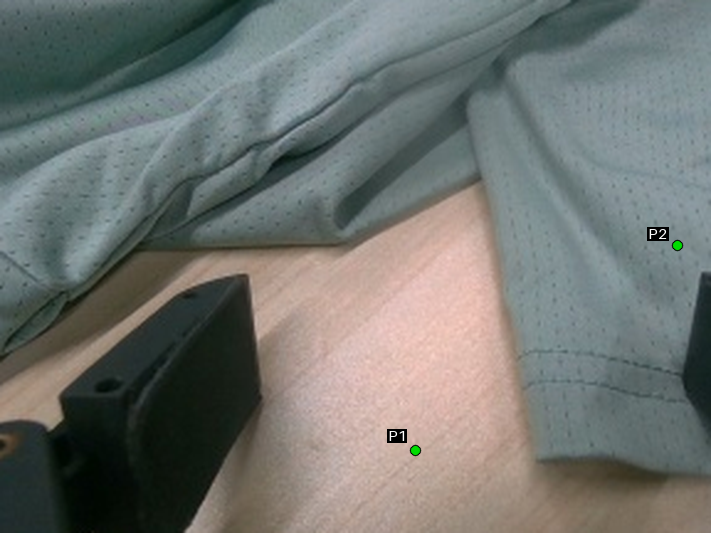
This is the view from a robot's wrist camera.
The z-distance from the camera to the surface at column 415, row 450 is 9.4cm.
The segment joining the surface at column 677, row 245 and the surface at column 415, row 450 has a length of 6.6cm.
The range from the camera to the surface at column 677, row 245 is 10.1cm.
